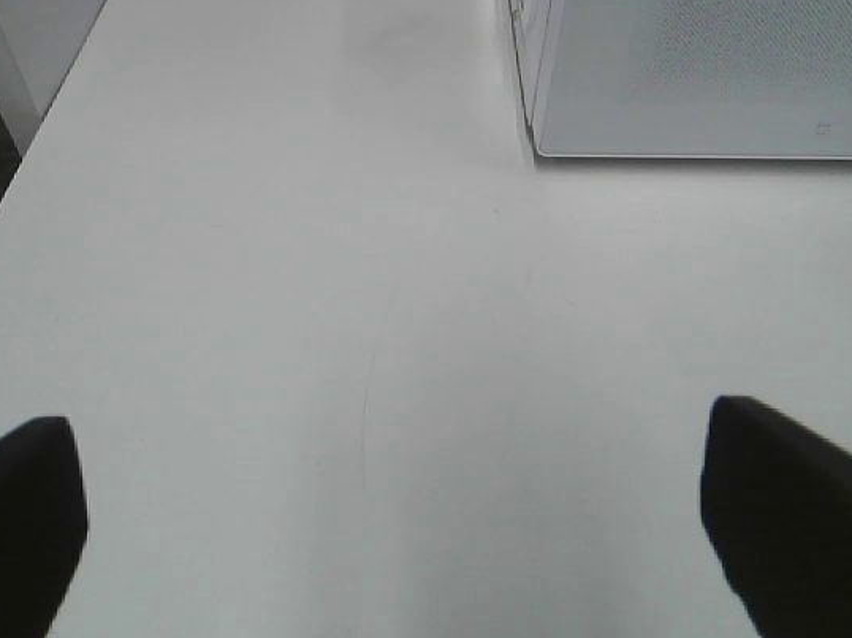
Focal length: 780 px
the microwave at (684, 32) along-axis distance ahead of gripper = 36 centimetres.
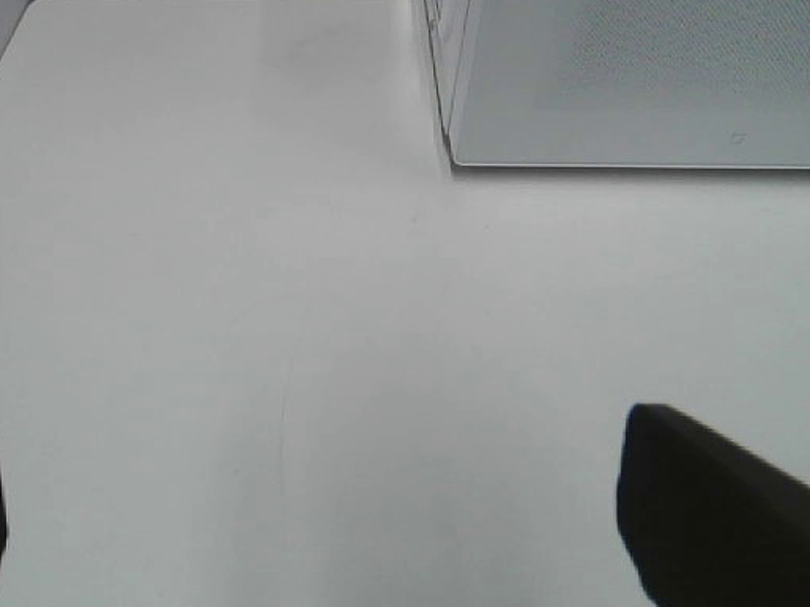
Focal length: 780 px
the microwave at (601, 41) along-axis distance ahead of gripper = 37 centimetres.
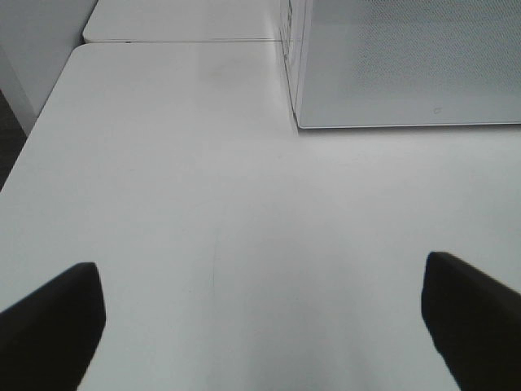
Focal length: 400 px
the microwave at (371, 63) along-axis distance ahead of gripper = 37 centimetres.
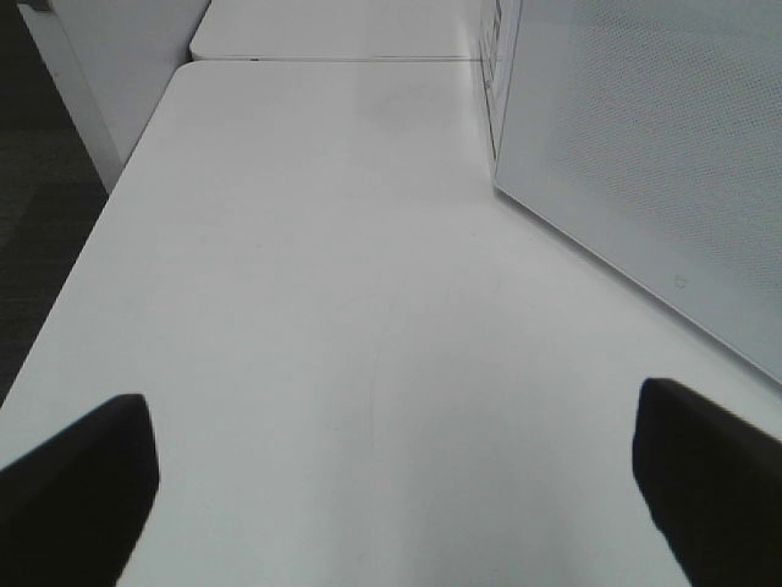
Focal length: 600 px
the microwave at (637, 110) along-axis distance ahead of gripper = 27 centimetres.
